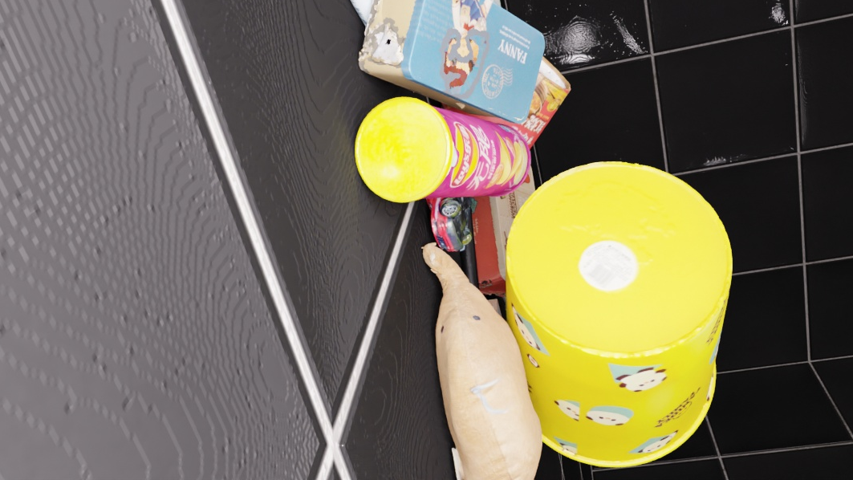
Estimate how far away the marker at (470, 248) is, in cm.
85.2
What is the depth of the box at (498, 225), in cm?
90.8
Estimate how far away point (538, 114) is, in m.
0.841
